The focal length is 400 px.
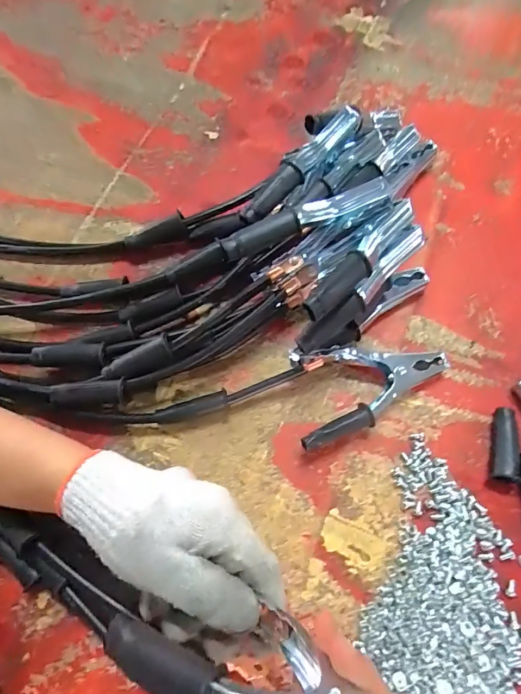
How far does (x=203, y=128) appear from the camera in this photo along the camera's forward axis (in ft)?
1.633

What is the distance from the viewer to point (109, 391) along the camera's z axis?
0.341 metres

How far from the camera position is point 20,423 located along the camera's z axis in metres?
0.276

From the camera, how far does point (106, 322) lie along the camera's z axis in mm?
400

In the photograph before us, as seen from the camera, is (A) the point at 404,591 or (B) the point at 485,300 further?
(B) the point at 485,300

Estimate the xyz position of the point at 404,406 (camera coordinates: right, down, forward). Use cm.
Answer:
(13.0, 5.4, 35.3)

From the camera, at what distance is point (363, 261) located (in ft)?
0.983

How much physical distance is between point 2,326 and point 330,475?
0.339 metres

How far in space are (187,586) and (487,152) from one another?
52.2 centimetres

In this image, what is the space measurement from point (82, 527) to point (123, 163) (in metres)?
0.407

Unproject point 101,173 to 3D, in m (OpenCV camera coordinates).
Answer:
(-0.178, -0.196, 0.479)

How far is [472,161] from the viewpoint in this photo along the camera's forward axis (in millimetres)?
457

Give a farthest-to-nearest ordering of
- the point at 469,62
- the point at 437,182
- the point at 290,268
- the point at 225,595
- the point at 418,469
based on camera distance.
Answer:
the point at 469,62 > the point at 437,182 > the point at 290,268 > the point at 418,469 > the point at 225,595

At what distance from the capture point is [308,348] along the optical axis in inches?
12.19

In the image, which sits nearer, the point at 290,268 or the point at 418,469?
the point at 418,469

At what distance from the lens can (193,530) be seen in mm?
220

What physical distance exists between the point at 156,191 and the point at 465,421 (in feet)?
1.304

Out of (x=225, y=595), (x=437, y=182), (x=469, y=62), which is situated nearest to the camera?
(x=225, y=595)

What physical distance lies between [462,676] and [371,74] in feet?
2.030

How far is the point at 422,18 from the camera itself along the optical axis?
0.555m

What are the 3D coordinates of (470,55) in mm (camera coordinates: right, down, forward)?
(269, -372, 518)

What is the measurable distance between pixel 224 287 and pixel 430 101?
355 mm

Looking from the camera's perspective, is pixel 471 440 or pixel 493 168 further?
pixel 493 168
